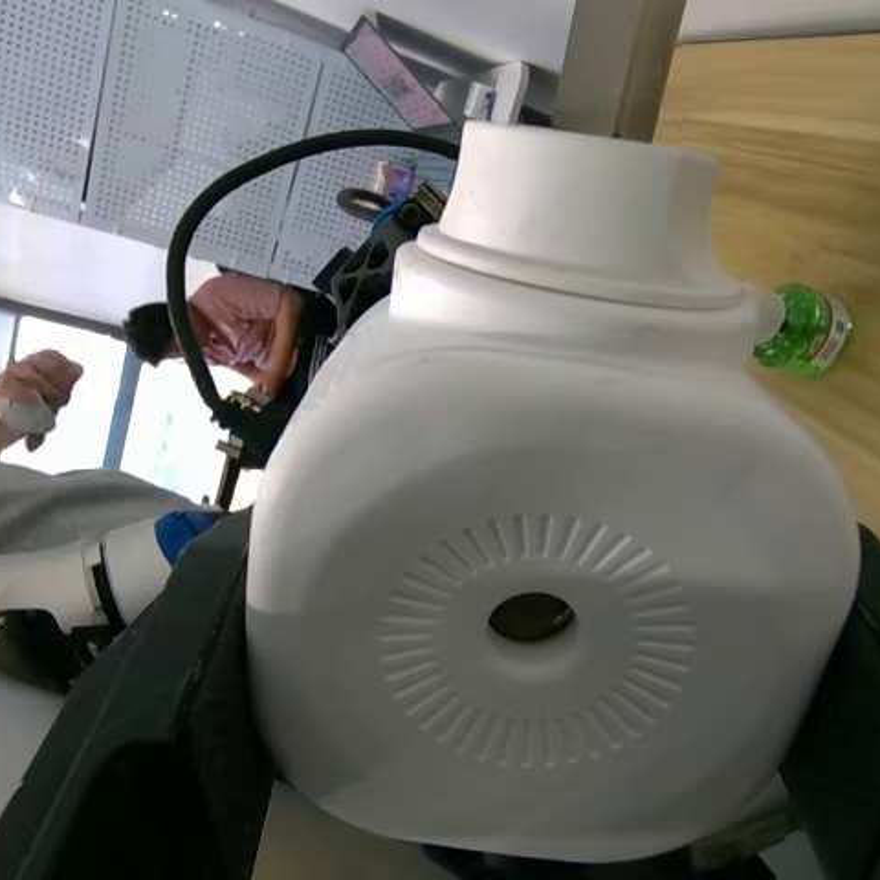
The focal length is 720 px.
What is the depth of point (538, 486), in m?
0.06
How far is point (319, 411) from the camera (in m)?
0.06
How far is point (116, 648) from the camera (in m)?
0.06
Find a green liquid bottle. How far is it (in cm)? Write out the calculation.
Pixel: (807, 343)
Opposite edges: (790, 373), (820, 292)
Size in pixels = √((820 - 790)² + (373 - 292)²) = 86 px
Real size ≈ 4.3 cm
Depth = focal length · real size / size in pixels = 720 · 4.3 / 86 = 36.0 cm
